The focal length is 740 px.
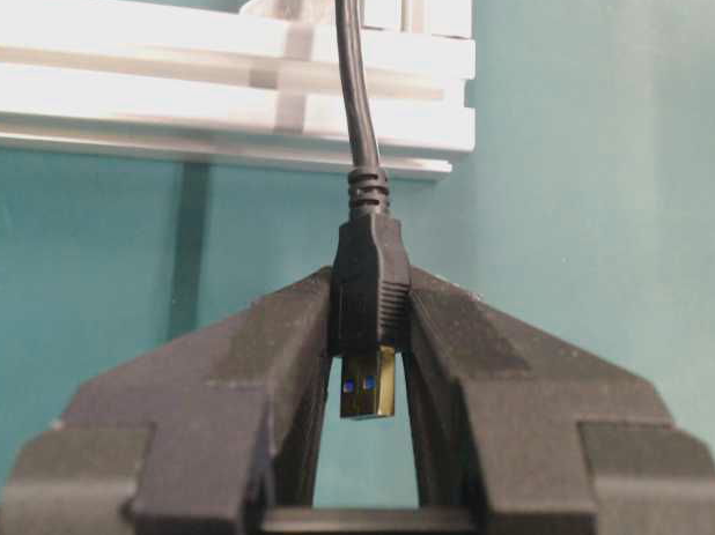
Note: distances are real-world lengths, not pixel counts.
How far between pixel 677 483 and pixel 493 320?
0.044m

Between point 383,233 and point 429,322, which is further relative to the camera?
point 383,233

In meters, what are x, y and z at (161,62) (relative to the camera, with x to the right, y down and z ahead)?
(-0.046, -0.049, 0.173)

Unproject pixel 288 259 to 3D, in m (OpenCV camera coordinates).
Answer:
(-0.018, -0.002, 0.195)

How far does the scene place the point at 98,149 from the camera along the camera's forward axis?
184 millimetres

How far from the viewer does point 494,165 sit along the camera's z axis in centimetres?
21.2

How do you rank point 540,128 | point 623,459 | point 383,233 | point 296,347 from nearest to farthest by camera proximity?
point 623,459 → point 296,347 → point 383,233 → point 540,128

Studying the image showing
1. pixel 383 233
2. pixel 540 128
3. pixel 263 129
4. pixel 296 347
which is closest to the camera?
pixel 296 347

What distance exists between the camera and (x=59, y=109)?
16.4 cm

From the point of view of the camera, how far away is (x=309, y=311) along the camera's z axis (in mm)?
115

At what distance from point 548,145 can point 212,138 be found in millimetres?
99

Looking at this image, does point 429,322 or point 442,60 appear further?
point 442,60

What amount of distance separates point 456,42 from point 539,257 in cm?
6.5

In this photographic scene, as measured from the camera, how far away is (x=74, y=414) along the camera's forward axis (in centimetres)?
7.5

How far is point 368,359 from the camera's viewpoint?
0.439 feet

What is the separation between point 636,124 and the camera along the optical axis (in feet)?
0.736

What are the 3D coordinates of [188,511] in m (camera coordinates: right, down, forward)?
(-0.015, 0.021, 0.064)

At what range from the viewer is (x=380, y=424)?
194 mm

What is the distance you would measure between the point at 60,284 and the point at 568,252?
139 mm

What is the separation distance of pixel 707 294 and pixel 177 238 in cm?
15.4

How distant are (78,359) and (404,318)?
0.299ft

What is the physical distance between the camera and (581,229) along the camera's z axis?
0.705 feet
